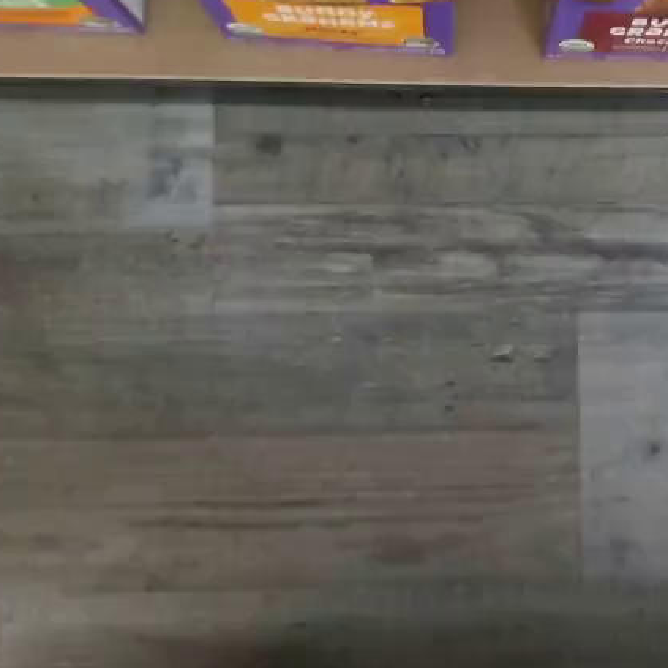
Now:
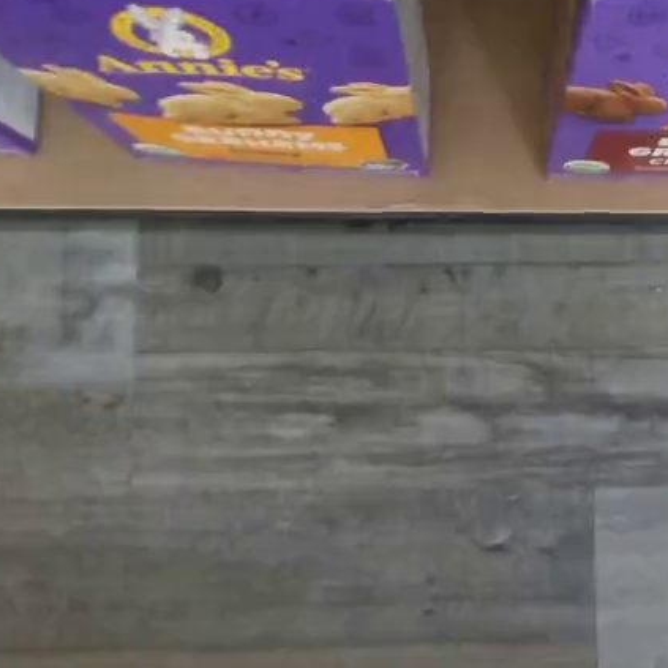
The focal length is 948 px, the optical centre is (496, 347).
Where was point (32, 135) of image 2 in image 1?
[141, 17]
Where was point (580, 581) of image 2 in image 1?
[566, 384]
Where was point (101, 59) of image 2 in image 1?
out of view
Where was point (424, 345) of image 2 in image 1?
[443, 199]
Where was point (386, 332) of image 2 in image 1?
[413, 189]
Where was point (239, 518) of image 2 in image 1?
[299, 334]
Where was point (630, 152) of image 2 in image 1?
[611, 31]
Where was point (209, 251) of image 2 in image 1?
[270, 122]
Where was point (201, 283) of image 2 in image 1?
[265, 148]
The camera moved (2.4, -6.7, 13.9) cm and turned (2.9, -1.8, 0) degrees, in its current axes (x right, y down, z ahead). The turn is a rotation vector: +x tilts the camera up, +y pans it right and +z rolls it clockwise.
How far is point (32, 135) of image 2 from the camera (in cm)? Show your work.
Same point in image 1: (141, 17)
Lens distortion: small
With the camera's turn undone = (141, 17) rotated by (-2.9, 1.8, 0) degrees = (180, 73)
Parallax in x = 180 - 32 = 148 px
Pixels from centre = 180 - 496 = -316 px
Depth = (focal length * move right - pixels from centre * move ahead) / parallax = (948 * 2.4 - (-316) * 13.9) / 148 = (2275.2 - (-4392.4)) / 148 = 6667.6 / 148 = 45.1 cm
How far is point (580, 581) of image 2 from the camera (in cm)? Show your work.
Same point in image 1: (566, 384)
Lens distortion: small
With the camera's turn undone = (566, 384) rotated by (-2.9, 1.8, 0) degrees = (596, 432)
Parallax in y = 432 - 581 = -149 px
Pixels from centre = 432 - 347 = 85 px
Depth = (focal length * move down - pixels from centre * move ahead) / parallax = (948 * (-6.7) - 85 * 13.9) / (-149) = (-6351.6 - 1181.5) / (-149) = -7533.1 / (-149) = 50.6 cm
